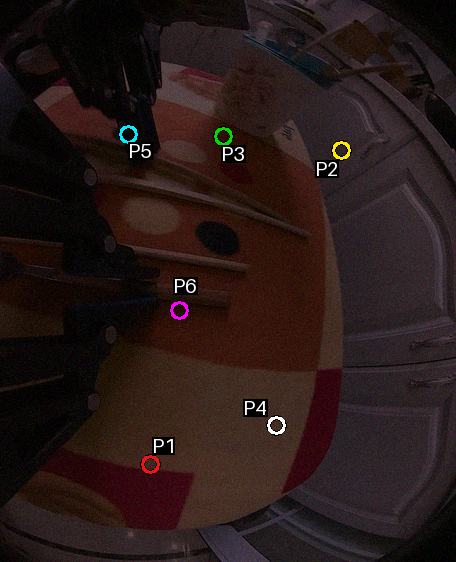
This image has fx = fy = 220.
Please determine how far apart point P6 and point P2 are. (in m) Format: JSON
{"answer_m": 0.632}
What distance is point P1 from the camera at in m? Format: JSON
{"answer_m": 0.098}
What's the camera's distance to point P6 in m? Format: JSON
{"answer_m": 0.134}
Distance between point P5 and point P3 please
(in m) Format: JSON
{"answer_m": 0.121}
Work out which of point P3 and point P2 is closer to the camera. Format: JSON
{"answer": "point P3"}
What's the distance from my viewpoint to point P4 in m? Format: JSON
{"answer_m": 0.137}
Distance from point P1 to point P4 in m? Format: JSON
{"answer_m": 0.098}
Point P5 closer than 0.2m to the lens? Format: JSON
{"answer": true}
